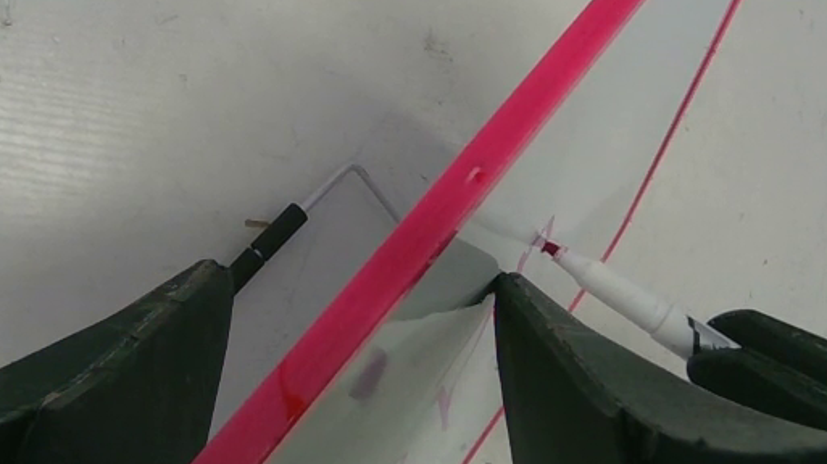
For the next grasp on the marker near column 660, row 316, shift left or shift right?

right

